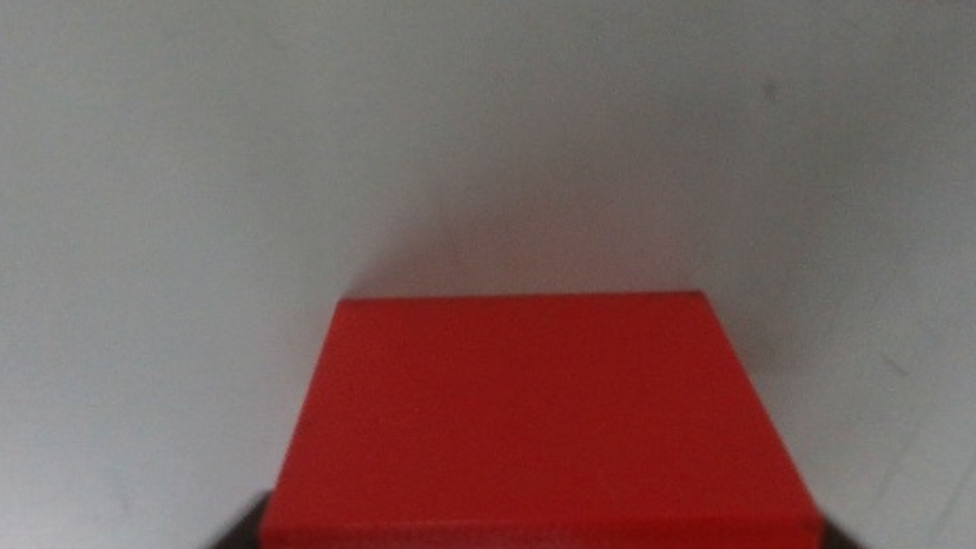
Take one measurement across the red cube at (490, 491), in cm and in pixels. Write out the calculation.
Real size ~ 5.0 cm
Endpoints: (275, 491), (805, 491)
Size in pixels = 805 - 275 = 530 px
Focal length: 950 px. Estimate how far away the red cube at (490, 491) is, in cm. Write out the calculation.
Distance = focal length * real size / size in pixels = 950 * 5.0 / 530 = 9.0 cm
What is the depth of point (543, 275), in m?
0.124
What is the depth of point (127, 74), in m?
0.112
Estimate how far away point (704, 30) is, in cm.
11.1
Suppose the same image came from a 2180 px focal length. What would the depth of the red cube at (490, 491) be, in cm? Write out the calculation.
Distance = focal length * real size / size in pixels = 2180 * 5.0 / 530 = 20.6 cm
